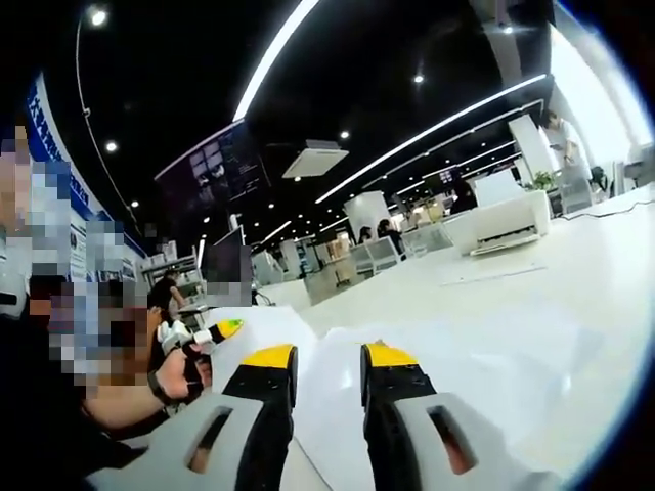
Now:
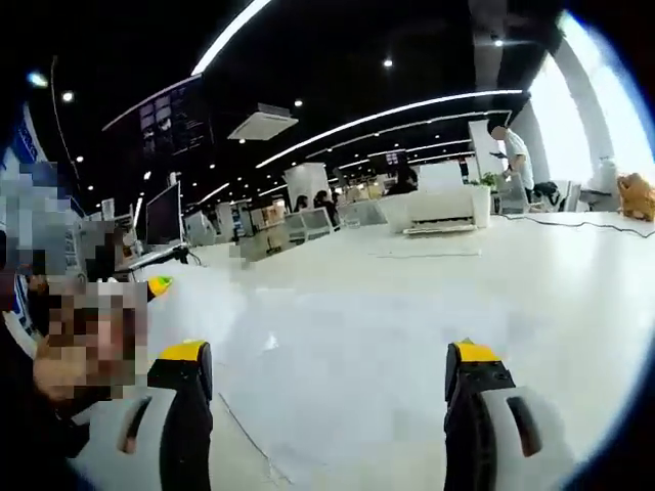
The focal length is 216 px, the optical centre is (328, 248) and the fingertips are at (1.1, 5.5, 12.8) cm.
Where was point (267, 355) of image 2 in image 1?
[342, 394]
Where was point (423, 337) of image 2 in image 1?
[496, 364]
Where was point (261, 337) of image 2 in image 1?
[335, 375]
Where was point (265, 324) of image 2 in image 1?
[338, 362]
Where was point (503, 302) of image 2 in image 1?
[571, 315]
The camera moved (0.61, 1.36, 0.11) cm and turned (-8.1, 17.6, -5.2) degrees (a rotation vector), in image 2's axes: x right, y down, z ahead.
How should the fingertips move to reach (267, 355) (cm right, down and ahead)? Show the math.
Same point in image 1: (342, 394)
Lens distortion: too large to triangulate
Depth ≈ 25.3 cm
Right of the camera ≈ -8.0 cm
Down from the camera ≈ 14.2 cm
From the fingertips = (right, down, depth) - fingertips = (-8.0, 14.2, 25.3) - (1.1, 5.5, 12.8) = (-9.1, 8.7, 12.5) cm
Between the fingers? no
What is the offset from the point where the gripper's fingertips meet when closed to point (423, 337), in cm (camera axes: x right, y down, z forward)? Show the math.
Same point in image 1: (496, 364)
Lens distortion: too large to triangulate
Depth ≈ 21.7 cm
Right of the camera ≈ 10.9 cm
Down from the camera ≈ 10.2 cm
From the fingertips = (right, down, depth) - fingertips = (10.9, 10.2, 21.7) - (1.1, 5.5, 12.8) = (9.8, 4.7, 8.9) cm
Between the fingers? no
